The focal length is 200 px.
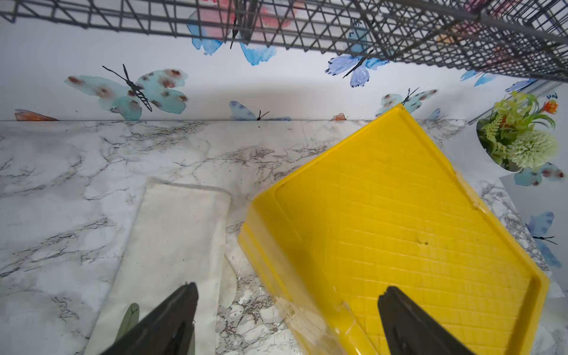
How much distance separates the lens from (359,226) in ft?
0.471

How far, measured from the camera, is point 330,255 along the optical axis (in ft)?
0.428

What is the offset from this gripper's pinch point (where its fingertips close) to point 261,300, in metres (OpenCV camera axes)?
(-0.039, 0.123, 0.214)

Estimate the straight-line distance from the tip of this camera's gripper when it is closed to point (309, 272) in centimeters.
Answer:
3.2

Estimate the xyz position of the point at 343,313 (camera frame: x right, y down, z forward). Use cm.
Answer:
(3.4, 7.5, 12.0)

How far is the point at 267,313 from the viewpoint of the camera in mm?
305

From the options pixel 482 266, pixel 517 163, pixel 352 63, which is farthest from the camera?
pixel 517 163

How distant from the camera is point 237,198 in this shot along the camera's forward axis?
0.355 meters

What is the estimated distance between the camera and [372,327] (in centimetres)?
12.3

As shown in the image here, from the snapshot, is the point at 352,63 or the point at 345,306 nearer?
the point at 345,306

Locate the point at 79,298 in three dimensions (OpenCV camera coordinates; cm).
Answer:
(-26.6, 14.0, 25.4)

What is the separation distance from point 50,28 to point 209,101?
0.181 m

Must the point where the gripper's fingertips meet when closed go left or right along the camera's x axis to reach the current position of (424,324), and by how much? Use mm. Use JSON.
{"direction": "right", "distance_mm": 45}

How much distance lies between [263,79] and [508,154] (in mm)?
479

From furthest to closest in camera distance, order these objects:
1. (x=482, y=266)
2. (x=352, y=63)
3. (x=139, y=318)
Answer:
(x=352, y=63), (x=139, y=318), (x=482, y=266)

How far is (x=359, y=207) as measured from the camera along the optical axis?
149 millimetres

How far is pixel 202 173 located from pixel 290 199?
0.268m

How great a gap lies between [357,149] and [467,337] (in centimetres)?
14.6

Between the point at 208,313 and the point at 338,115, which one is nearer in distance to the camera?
the point at 208,313

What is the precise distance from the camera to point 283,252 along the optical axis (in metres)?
0.126

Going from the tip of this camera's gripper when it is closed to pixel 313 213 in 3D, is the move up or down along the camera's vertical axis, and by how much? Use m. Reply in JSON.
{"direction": "up", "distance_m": 0.029}

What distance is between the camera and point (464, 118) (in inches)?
24.49

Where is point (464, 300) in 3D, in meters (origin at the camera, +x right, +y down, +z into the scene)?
(0.131, 0.083, 0.147)

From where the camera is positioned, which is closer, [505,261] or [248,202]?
[505,261]

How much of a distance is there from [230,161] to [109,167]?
0.186m

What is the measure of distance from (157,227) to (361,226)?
11.70 inches

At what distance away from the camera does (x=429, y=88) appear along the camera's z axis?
46.1cm
